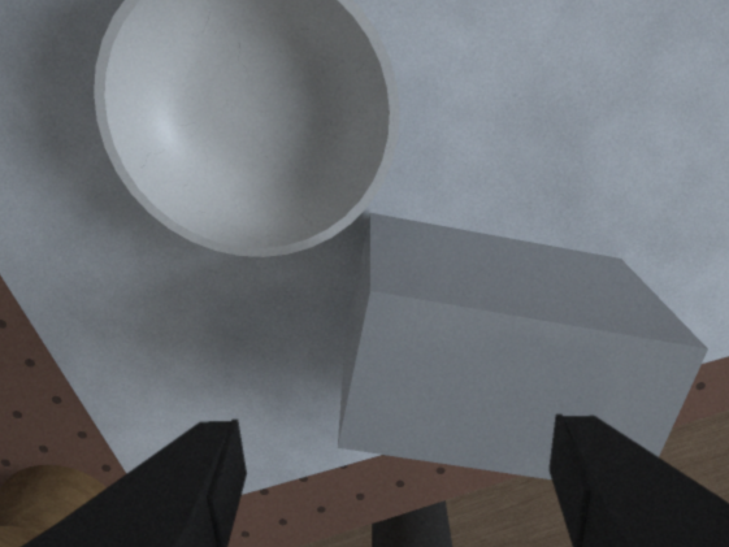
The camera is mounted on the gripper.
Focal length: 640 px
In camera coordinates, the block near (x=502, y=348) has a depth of 17 cm.
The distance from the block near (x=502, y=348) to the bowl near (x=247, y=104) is 11 cm.
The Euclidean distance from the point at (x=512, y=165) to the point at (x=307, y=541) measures 19 cm.
